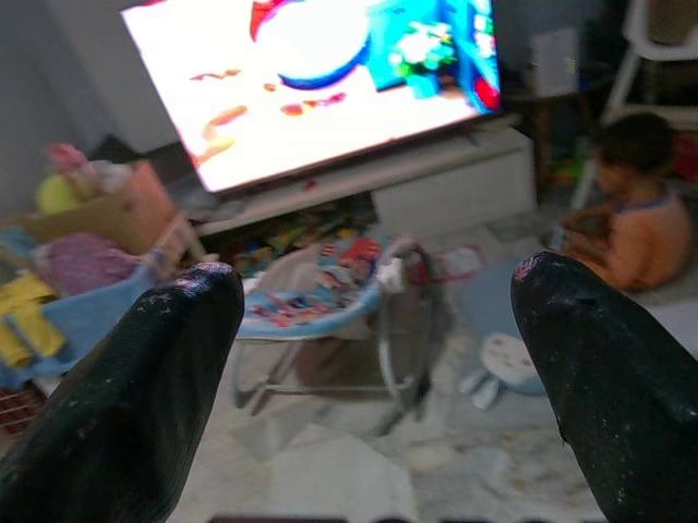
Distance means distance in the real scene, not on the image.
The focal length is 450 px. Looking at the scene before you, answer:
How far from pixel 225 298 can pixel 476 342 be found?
43.33 inches

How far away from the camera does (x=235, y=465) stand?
1034mm

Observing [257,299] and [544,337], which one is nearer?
[544,337]

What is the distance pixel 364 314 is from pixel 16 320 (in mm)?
899

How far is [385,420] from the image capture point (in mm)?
1024

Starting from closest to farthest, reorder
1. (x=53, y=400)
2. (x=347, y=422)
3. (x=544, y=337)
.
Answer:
(x=53, y=400) → (x=544, y=337) → (x=347, y=422)

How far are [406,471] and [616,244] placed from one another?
72.7cm

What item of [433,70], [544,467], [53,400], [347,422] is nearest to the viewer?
[53,400]

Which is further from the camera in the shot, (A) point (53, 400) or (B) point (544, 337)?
(B) point (544, 337)

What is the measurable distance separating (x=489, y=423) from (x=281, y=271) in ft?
2.088

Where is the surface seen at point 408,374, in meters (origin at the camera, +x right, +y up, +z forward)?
(0.142, -0.279, 1.092)

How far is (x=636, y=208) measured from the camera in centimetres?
101.1

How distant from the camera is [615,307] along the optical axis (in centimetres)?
7.1

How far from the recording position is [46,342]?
1.137m

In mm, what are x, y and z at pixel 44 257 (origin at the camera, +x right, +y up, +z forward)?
(-771, 9, 1109)

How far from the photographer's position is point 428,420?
3.261 ft

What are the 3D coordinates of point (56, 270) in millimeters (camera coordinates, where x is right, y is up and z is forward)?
(-743, -24, 1112)

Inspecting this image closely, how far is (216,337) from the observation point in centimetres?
8.6

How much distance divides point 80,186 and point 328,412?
860 mm

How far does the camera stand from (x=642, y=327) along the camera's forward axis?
66 mm

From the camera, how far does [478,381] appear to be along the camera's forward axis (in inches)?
39.99

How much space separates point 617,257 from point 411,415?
0.629 m

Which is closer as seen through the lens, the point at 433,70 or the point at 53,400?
the point at 53,400
